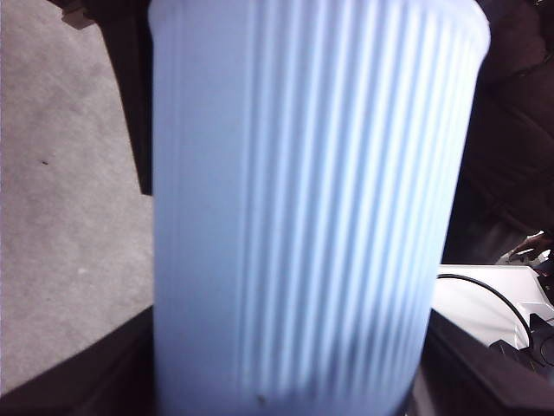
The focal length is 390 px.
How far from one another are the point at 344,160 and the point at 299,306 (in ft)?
0.08

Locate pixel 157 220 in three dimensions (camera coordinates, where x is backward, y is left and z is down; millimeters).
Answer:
(-73, 24, 2)

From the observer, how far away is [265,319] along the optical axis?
6.4 centimetres

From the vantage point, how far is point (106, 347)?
8.9cm

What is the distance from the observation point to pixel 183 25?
0.06 meters

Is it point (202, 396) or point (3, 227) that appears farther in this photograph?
point (3, 227)

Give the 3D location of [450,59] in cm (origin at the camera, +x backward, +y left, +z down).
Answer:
(-6.4, -2.6, -2.4)

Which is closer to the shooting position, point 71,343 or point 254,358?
point 254,358

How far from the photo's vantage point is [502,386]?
0.07 meters

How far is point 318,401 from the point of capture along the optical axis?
0.225 feet

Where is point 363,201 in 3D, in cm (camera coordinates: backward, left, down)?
(-6.3, -1.2, -0.1)

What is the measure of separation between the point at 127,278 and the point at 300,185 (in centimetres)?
28.4

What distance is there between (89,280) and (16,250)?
0.05m

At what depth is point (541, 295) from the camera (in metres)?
0.63

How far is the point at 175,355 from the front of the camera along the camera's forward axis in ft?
0.24

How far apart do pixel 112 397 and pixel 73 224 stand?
25.7cm

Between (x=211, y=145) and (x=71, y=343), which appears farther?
(x=71, y=343)

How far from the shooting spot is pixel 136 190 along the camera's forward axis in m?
0.36

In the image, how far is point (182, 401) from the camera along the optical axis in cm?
7.4

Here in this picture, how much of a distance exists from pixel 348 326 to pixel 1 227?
0.28 meters

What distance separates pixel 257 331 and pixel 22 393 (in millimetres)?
47
